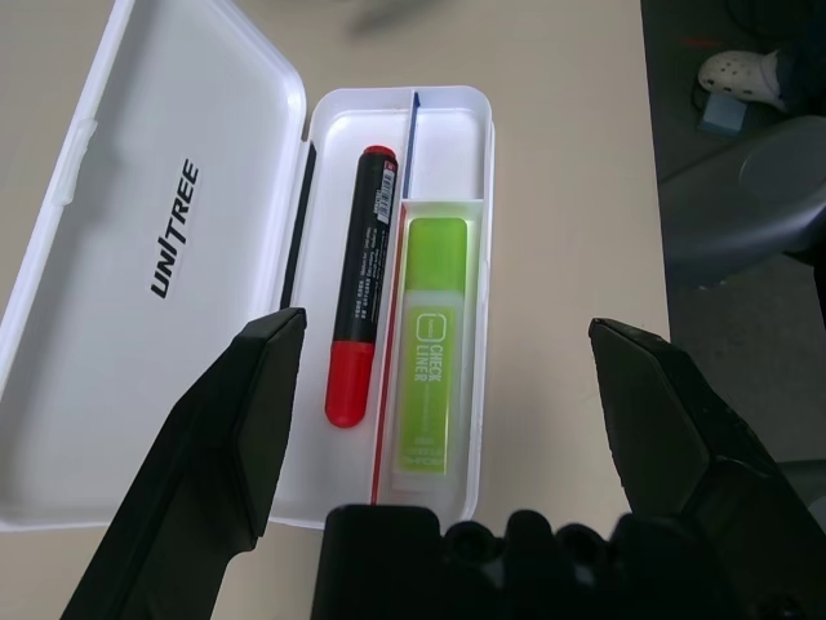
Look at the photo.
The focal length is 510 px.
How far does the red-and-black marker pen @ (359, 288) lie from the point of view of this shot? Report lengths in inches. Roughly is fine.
8 inches
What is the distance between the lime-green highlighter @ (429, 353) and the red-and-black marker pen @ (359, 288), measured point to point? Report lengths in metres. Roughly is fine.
0.04 metres
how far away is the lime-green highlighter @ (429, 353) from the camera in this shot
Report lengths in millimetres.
199 millimetres
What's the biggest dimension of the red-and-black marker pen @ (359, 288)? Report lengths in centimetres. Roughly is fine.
12 centimetres
